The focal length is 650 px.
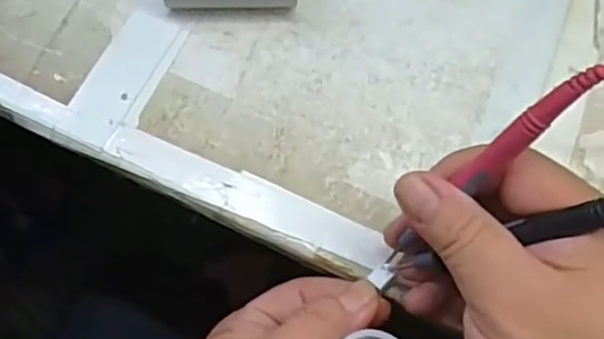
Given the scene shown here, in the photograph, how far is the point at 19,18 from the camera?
1.153 ft

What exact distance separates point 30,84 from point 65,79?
0.72 inches

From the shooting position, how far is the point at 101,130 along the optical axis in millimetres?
330

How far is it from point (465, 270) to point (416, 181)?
0.126 ft

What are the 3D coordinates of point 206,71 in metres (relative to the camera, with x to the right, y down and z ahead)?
(-0.052, -0.053, 0.347)

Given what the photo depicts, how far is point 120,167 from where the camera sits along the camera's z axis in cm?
32.9

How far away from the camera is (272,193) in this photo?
32.5cm

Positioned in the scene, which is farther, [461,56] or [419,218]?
[461,56]

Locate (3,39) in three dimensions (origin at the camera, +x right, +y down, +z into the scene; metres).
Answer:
(-0.165, -0.072, 0.347)

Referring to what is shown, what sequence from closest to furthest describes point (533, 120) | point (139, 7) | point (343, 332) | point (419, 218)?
1. point (533, 120)
2. point (419, 218)
3. point (343, 332)
4. point (139, 7)

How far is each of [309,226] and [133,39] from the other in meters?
0.14

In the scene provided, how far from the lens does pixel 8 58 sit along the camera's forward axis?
342 mm

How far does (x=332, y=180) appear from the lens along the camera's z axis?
329 millimetres

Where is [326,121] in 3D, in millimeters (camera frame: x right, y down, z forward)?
(13, -25, 341)

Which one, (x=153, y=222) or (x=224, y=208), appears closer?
(x=224, y=208)

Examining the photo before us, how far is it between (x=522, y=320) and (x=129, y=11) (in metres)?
0.26

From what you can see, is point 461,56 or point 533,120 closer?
point 533,120

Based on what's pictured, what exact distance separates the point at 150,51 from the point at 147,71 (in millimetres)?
13

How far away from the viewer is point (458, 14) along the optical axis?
1.224ft

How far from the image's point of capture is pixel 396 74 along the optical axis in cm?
35.5

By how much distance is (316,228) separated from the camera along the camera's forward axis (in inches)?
12.58

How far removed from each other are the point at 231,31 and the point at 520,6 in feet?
0.55

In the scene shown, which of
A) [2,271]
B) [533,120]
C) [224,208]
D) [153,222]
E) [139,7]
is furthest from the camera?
[2,271]
